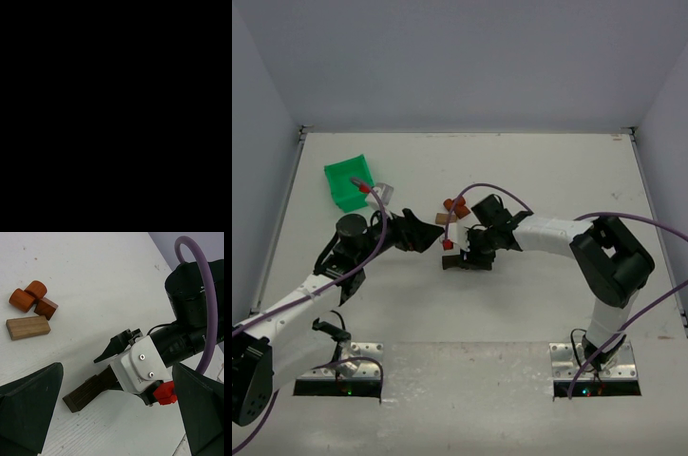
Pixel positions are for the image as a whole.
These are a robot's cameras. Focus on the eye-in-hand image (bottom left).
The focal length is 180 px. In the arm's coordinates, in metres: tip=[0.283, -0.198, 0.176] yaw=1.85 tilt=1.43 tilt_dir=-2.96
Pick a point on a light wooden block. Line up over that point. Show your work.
Light wooden block: at (27, 327)
Going straight down, the gripper lands at: (53, 414)
Offset right in the image ≈ -0.071 m
Offset up in the image ≈ 0.121 m
Image right, in the arm's axes = (cos(yaw), sin(yaw)) = (cos(1.85), sin(1.85)) = (-0.276, 0.961)
Image up, in the arm's axes = (-sin(yaw), cos(yaw)) = (-0.961, -0.276)
Move = offset right * image right + offset up * image up = -0.071 * (-0.276, 0.961) + 0.121 * (-0.961, -0.276) = (-0.097, -0.102) m
Goal = tip + move = (0.283, -0.198) + (-0.097, -0.102) = (0.186, -0.300) m
Length of the move = sqrt((-0.097)^2 + (-0.102)^2) = 0.141 m
Lined up already (within 0.02 m)? 0.141 >= 0.02, so no
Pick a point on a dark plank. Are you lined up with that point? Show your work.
Dark plank: at (87, 393)
Going straight down, the gripper lands at: (53, 414)
Offset right in the image ≈ 0.039 m
Offset up in the image ≈ 0.032 m
Image right, in the arm's axes = (cos(yaw), sin(yaw)) = (cos(1.85), sin(1.85)) = (-0.276, 0.961)
Image up, in the arm's axes = (-sin(yaw), cos(yaw)) = (-0.961, -0.276)
Move = offset right * image right + offset up * image up = 0.039 * (-0.276, 0.961) + 0.032 * (-0.961, -0.276) = (-0.042, 0.029) m
Goal = tip + move = (0.283, -0.198) + (-0.042, 0.029) = (0.241, -0.169) m
Length of the move = sqrt((-0.042)^2 + 0.029^2) = 0.051 m
Lined up (within 0.02 m)? 0.051 >= 0.02, so no
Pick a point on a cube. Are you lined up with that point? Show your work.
Cube: at (31, 299)
Going straight down, the gripper lands at: (53, 414)
Offset right in the image ≈ -0.080 m
Offset up in the image ≈ 0.168 m
Image right, in the arm's axes = (cos(yaw), sin(yaw)) = (cos(1.85), sin(1.85)) = (-0.276, 0.961)
Image up, in the arm's axes = (-sin(yaw), cos(yaw)) = (-0.961, -0.276)
Move = offset right * image right + offset up * image up = -0.080 * (-0.276, 0.961) + 0.168 * (-0.961, -0.276) = (-0.139, -0.123) m
Goal = tip + move = (0.283, -0.198) + (-0.139, -0.123) = (0.144, -0.321) m
Length of the move = sqrt((-0.139)^2 + (-0.123)^2) = 0.186 m
Lined up (within 0.02 m)? 0.186 >= 0.02, so no
